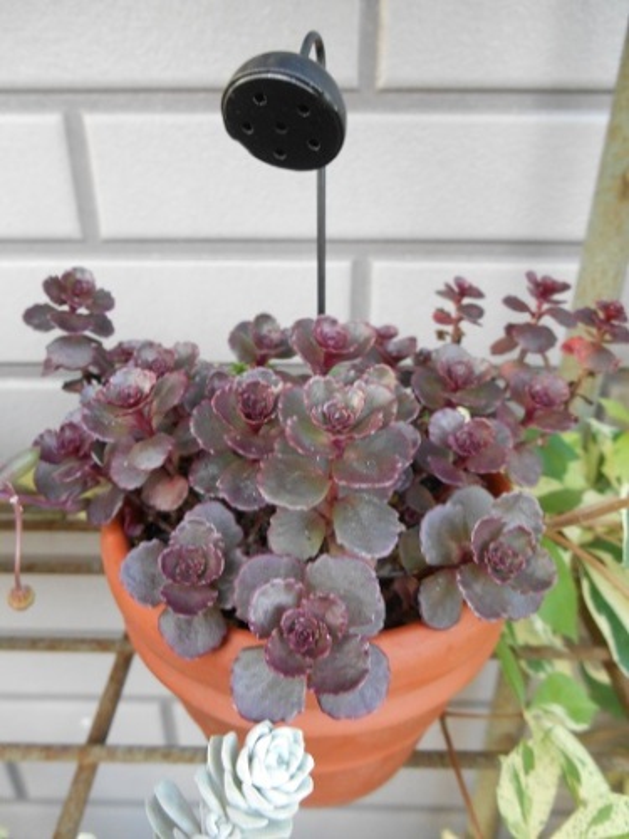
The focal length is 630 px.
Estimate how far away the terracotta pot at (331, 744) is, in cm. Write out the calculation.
Edge pixels: (100, 543), (498, 641)
True span ≈ 17.3 cm
Span in the image = √((498 − 100)² + (641 − 543)²) = 410 px
Depth = focal length × true span / span in the image = 630 × 17.3 / 410 = 26.6 cm
